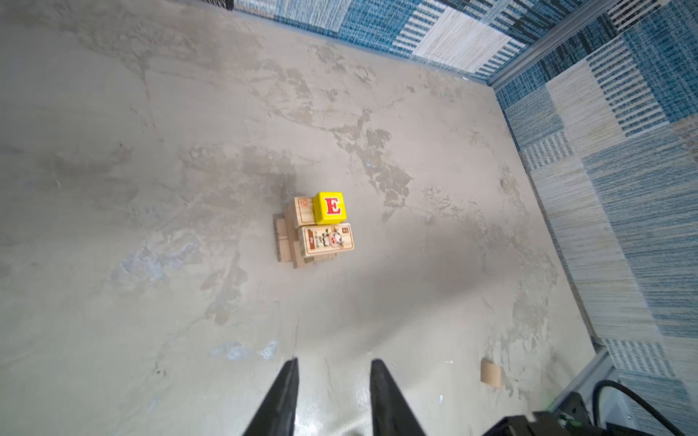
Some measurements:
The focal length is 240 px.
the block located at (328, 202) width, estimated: 0.033 m
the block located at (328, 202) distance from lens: 0.257 m
